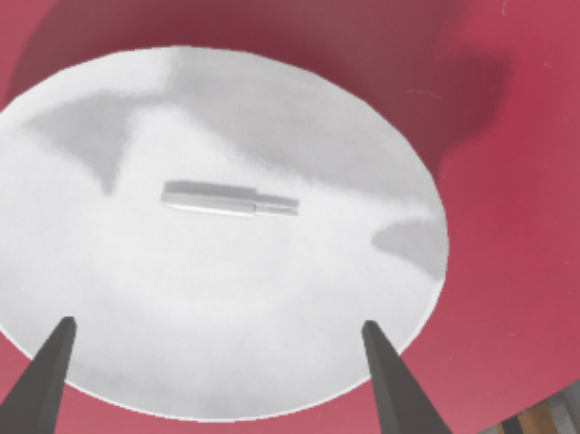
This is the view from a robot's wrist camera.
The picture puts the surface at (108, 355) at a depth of 7.4 in.
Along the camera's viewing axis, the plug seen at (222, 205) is 6.2 in out.
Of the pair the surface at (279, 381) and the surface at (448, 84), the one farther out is the surface at (279, 381).
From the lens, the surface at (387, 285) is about 6.7 in away.
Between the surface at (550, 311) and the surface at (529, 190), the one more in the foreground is the surface at (529, 190).
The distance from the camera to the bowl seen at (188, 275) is 7.4 in.
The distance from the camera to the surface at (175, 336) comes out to 8.0 in.
